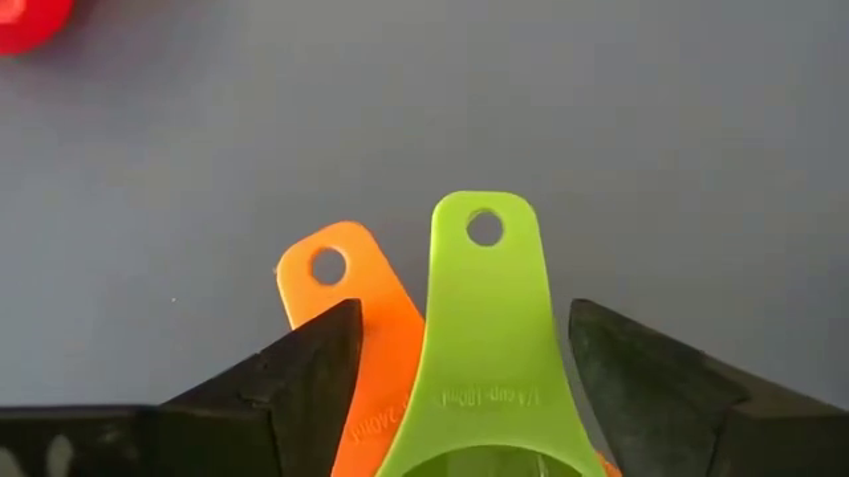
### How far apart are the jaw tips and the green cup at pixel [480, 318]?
roughly 0.004 meters

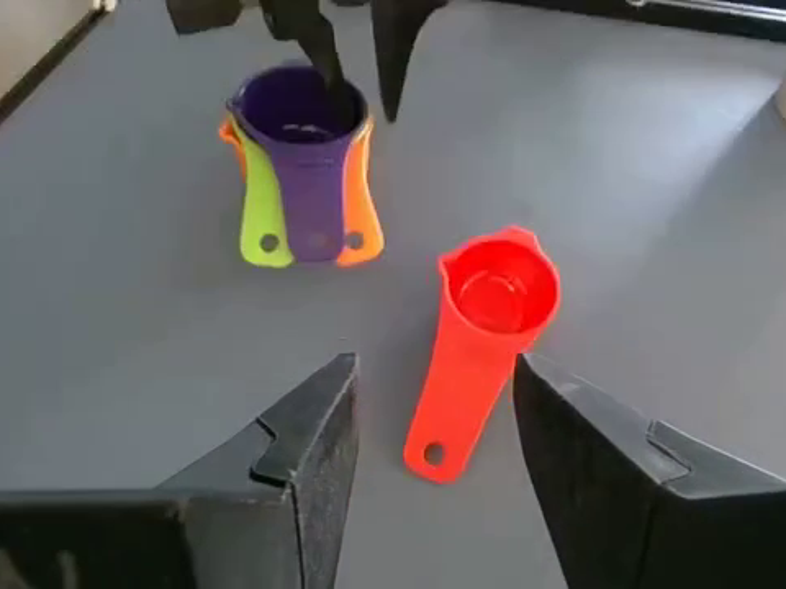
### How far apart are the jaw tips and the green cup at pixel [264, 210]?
roughly 0.224 meters

